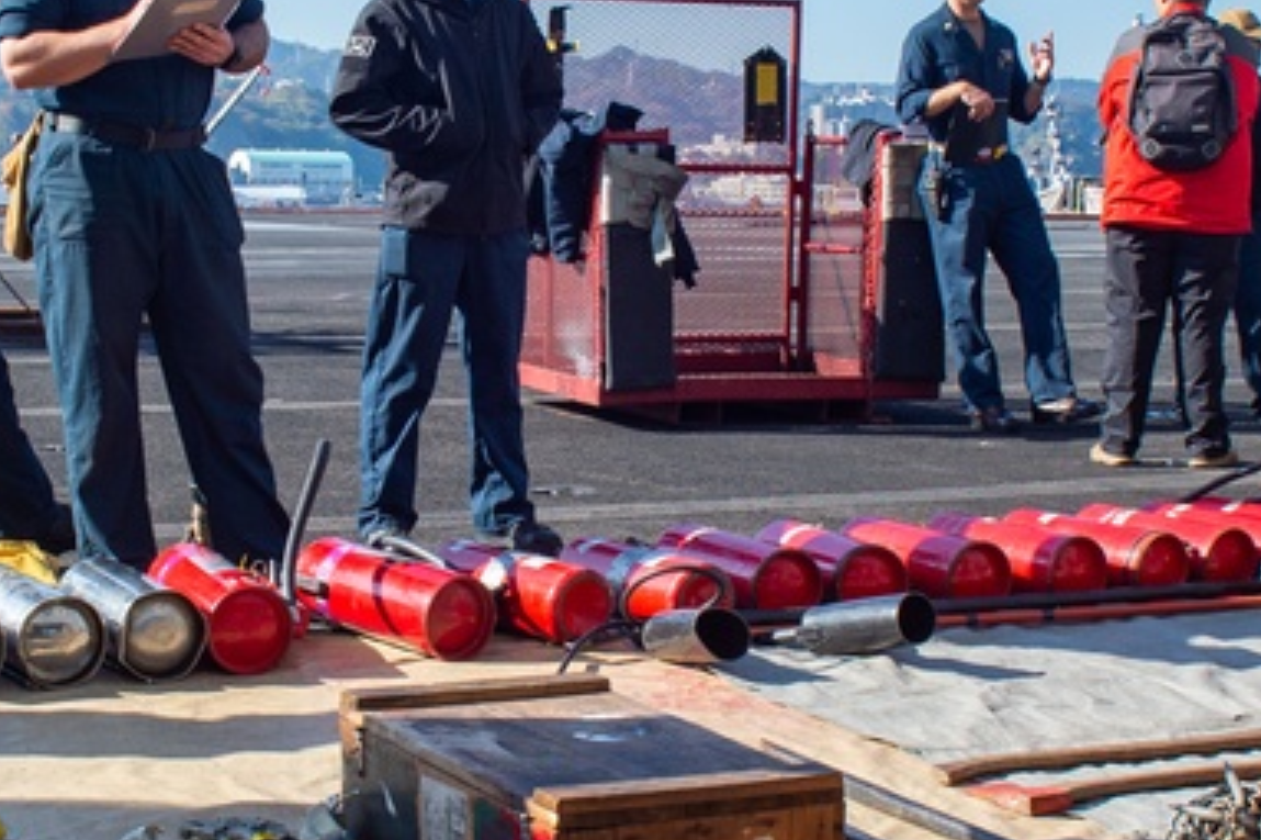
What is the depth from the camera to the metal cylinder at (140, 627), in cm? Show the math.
Edges: (58, 577), (204, 650)
True size across the view ~ 39.9 cm
Size in the image = sqrt((204 - 58)**2 + (650 - 577)**2) = 163 px
Focal length ~ 2480 px
Depth = focal length * true size / size in the image = 2480 * 39.9 / 163 = 607.1 cm
